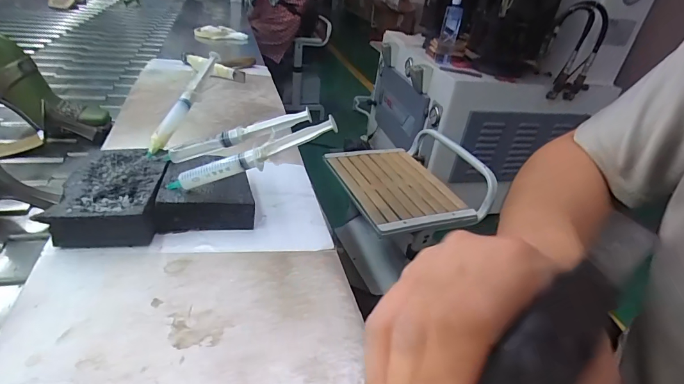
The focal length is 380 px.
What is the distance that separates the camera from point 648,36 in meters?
1.504

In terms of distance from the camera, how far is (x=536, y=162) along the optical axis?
368 millimetres

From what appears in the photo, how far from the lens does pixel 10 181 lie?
1.329 ft

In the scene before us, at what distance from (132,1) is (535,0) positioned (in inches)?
64.08

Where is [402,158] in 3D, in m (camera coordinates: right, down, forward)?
(0.189, -0.105, 1.193)

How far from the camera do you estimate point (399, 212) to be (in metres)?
0.962

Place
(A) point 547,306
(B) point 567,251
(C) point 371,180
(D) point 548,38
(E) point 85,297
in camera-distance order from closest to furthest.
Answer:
(A) point 547,306, (B) point 567,251, (E) point 85,297, (C) point 371,180, (D) point 548,38

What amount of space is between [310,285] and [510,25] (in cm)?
134.2

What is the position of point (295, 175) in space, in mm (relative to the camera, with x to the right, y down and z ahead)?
(-59, -21, 487)

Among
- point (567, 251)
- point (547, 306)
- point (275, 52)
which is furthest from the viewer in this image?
point (275, 52)

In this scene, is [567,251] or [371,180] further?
[371,180]

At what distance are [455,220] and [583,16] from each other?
3.015ft

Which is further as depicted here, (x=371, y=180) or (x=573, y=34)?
(x=573, y=34)

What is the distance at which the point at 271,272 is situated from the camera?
0.332 metres

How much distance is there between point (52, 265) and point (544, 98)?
1614 mm

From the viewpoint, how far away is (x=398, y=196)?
1.017m

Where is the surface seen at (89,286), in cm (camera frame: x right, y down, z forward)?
(-19.1, 7.2, 29.0)

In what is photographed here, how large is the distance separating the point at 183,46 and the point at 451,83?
3.115 ft

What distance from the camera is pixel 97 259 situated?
1.040ft

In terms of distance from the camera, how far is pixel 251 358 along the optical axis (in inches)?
10.19

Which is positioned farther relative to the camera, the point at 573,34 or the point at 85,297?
the point at 573,34

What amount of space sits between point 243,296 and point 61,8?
5.633 feet

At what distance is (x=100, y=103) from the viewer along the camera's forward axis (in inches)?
30.02
